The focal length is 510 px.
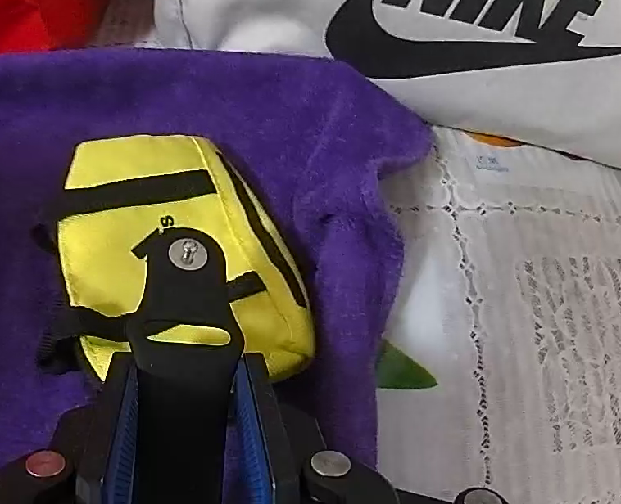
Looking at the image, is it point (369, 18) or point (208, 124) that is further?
point (208, 124)

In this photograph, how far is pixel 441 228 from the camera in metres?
0.20

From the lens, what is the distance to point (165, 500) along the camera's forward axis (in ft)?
0.33

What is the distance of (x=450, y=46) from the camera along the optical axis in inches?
7.11

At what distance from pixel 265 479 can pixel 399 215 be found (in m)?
0.14

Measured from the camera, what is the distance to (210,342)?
0.12m

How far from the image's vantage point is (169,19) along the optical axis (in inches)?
7.92

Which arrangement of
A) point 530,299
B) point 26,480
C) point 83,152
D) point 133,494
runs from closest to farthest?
point 26,480 → point 133,494 → point 83,152 → point 530,299

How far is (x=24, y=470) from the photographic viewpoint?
0.07 meters

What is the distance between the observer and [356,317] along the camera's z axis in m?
0.15

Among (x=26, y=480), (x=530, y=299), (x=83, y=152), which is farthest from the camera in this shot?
(x=530, y=299)

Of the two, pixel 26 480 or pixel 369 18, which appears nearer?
pixel 26 480

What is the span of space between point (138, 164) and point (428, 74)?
4.69 inches

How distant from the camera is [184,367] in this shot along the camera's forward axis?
109 mm

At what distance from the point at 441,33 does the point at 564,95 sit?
0.207 ft

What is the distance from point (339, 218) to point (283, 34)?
3.35 inches

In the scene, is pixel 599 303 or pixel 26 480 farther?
pixel 599 303

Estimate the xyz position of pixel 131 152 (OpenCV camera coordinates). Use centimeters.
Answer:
(-6.3, -3.6, 17.0)

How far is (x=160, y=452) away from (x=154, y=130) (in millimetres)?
142

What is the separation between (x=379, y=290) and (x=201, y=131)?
9.9 centimetres

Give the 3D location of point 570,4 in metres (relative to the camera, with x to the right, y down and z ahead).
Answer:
(0.108, -0.092, 0.162)

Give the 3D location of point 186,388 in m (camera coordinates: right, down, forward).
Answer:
(-0.027, 0.031, 0.109)

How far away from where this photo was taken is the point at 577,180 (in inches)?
8.74
